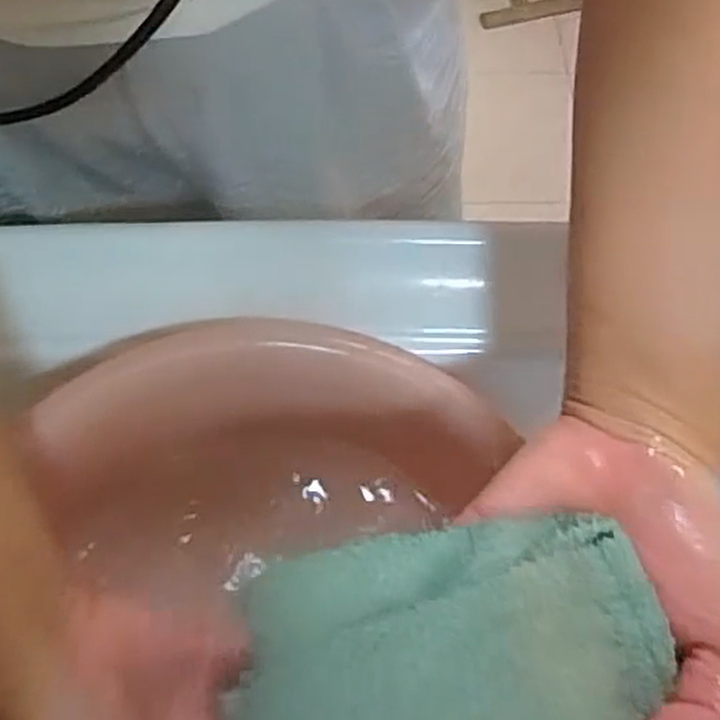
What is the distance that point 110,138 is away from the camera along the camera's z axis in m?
0.400

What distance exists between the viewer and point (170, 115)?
371mm

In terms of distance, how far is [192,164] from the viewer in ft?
1.385

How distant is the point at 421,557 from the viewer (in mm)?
300

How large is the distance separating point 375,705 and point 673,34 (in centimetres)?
24.3

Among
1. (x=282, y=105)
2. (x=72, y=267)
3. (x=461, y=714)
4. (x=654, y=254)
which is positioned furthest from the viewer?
(x=72, y=267)

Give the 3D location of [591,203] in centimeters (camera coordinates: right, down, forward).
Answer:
(8.9, -6.2, 31.0)

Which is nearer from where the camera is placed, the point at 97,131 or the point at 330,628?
the point at 330,628

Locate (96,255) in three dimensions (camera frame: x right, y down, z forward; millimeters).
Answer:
(-151, -61, 449)

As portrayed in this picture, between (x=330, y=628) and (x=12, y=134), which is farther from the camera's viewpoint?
(x=12, y=134)

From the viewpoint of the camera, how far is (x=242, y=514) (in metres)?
0.470

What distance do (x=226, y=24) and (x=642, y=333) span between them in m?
0.214

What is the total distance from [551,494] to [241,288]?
0.766ft

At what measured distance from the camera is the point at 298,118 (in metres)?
0.392

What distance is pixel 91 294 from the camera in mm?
446

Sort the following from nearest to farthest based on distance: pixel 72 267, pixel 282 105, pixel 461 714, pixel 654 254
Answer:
pixel 461 714 < pixel 654 254 < pixel 282 105 < pixel 72 267

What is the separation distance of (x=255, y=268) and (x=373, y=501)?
151mm

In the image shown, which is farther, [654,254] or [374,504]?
[374,504]

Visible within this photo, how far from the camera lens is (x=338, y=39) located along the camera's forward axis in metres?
0.378

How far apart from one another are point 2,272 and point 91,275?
48 mm

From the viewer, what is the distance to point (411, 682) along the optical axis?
0.887ft

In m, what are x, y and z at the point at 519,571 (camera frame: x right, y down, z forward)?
(0.054, 0.070, 0.295)
